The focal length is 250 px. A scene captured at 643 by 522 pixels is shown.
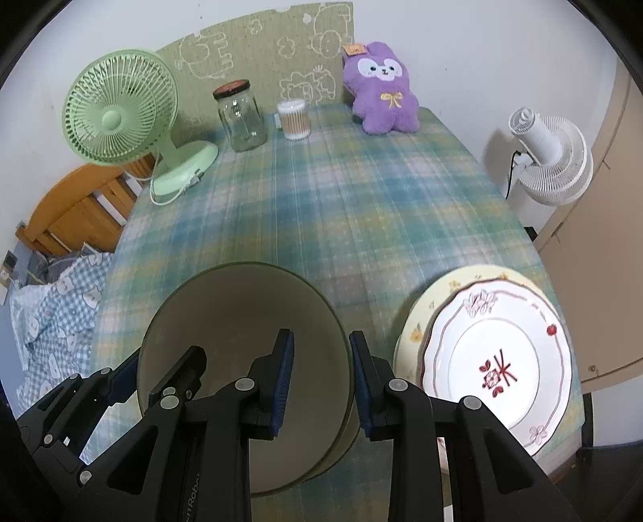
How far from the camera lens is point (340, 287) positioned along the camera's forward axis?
27.4 cm

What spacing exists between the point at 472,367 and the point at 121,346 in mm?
441

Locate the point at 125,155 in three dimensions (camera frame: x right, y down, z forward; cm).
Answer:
(-32.9, -20.3, 28.5)

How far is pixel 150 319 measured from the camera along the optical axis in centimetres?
28.3

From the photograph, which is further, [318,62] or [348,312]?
[318,62]

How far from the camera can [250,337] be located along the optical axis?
150 millimetres

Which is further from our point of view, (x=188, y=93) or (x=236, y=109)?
(x=188, y=93)

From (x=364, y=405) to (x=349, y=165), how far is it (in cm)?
37.7

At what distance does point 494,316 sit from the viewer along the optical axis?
0.201m

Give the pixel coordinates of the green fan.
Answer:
[120,117]

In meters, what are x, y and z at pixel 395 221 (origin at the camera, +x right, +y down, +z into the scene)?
(0.099, -0.071, 0.310)

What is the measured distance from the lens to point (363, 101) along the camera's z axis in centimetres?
38.2

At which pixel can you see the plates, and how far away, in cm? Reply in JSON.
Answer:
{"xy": [498, 361], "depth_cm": 18.3}

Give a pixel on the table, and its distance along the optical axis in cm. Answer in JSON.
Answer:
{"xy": [342, 209], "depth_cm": 33.0}

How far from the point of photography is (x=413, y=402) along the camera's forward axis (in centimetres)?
6.7

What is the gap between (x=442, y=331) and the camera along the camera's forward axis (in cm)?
18.8

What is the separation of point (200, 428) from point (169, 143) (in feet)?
1.734

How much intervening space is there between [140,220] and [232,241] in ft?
0.835

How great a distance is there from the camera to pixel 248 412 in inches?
2.70

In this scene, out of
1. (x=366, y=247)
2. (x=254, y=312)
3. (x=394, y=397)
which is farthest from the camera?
(x=366, y=247)
